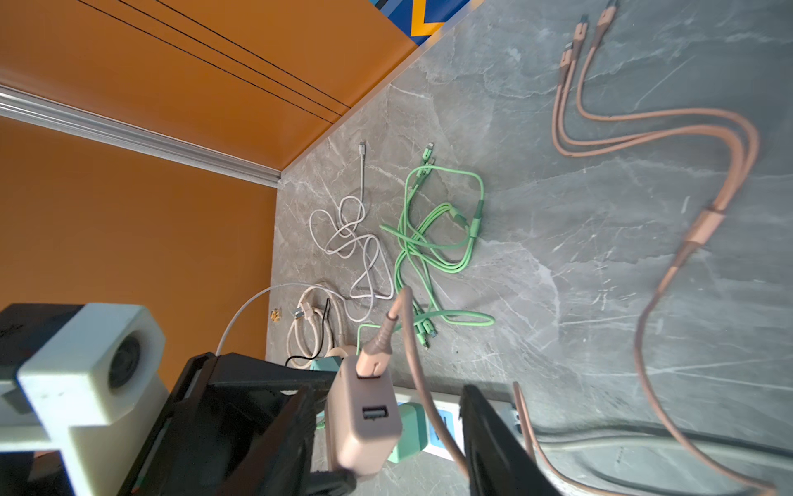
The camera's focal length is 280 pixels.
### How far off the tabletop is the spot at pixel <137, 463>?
Roughly 0.275 m

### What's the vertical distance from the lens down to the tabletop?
Roughly 0.287 m

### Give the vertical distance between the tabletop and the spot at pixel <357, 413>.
Roughly 0.205 m

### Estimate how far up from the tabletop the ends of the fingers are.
Roughly 0.219 m

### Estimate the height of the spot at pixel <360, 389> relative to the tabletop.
Roughly 0.199 m

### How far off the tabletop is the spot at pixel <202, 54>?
Roughly 0.252 m

